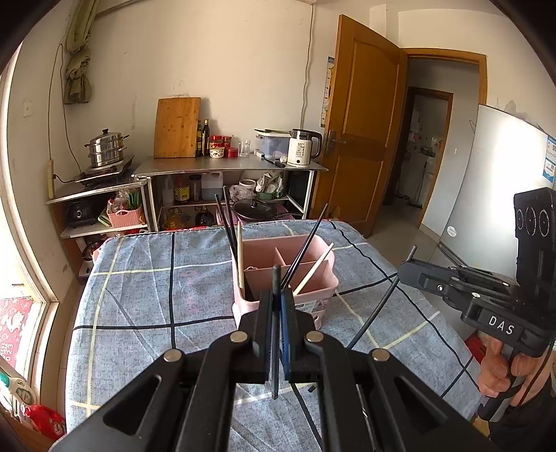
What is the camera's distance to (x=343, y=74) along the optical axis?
1087 millimetres

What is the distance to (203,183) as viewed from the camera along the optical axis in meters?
1.418

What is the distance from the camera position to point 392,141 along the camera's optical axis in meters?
1.529

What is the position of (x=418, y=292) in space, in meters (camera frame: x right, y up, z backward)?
(0.358, -0.133, -0.434)

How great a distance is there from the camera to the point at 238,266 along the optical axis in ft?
0.847

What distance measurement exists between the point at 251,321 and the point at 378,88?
6.007 ft

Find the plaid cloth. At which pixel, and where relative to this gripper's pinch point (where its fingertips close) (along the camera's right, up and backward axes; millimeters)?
(139, 295), offset (-268, -76, -222)

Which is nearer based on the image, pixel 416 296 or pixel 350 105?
pixel 416 296

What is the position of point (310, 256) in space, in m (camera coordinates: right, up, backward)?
(0.059, -0.029, -0.358)

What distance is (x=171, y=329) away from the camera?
30.9cm

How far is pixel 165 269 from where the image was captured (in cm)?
42.9

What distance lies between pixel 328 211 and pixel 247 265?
1471 millimetres

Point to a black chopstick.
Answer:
[275, 334]

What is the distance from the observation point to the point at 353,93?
118.6 centimetres

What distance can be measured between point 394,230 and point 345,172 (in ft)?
4.328

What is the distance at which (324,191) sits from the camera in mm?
1563

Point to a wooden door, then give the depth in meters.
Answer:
(361, 122), 1.335 meters

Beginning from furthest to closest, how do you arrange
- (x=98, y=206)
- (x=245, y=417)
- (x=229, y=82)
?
(x=229, y=82) → (x=98, y=206) → (x=245, y=417)

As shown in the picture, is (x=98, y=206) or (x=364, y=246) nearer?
(x=364, y=246)

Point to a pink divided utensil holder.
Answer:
(288, 264)

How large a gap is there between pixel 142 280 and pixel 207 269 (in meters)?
0.150

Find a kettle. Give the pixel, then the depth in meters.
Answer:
[302,148], 1.210 meters
